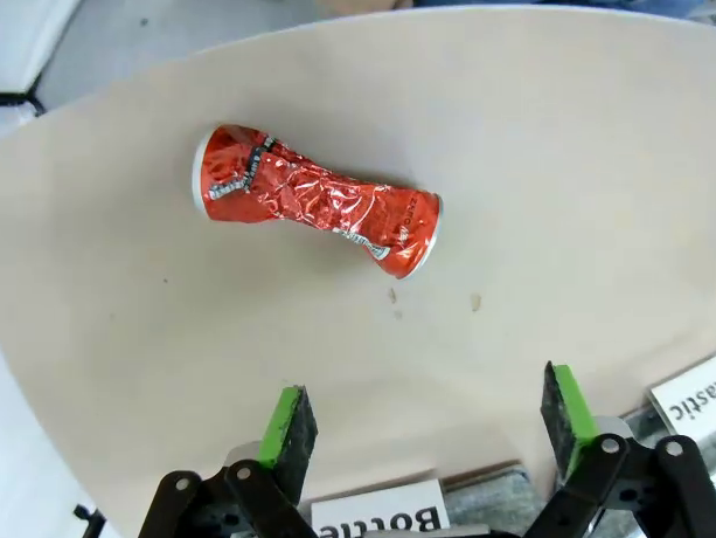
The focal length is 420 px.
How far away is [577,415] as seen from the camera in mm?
100

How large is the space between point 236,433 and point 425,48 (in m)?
0.29

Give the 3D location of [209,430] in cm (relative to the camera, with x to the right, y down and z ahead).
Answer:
(-11.3, 12.3, 29.3)

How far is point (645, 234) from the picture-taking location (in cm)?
28.1

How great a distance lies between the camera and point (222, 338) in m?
0.27

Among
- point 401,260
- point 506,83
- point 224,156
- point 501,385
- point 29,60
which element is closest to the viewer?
point 224,156

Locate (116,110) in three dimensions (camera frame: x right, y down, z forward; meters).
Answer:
(-0.147, -0.097, 0.216)

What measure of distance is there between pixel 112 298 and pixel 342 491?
240 mm

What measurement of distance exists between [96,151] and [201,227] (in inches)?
3.39

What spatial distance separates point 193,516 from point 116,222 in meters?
0.21

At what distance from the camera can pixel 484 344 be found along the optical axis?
0.29 meters

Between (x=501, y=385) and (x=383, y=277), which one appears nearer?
(x=383, y=277)

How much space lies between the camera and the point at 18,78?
80.2cm

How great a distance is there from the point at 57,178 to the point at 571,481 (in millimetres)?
302

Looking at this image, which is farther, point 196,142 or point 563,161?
point 563,161

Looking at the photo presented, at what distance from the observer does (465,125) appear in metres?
0.24

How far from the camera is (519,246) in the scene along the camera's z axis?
272 mm

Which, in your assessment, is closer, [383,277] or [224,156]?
[224,156]

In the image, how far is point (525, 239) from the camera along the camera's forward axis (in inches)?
10.67

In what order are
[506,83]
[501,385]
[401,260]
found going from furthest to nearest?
[501,385]
[506,83]
[401,260]

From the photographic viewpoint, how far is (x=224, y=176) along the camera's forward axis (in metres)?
0.19

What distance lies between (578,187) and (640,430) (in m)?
0.25

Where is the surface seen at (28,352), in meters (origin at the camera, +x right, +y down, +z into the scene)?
(-0.259, 0.065, 0.257)
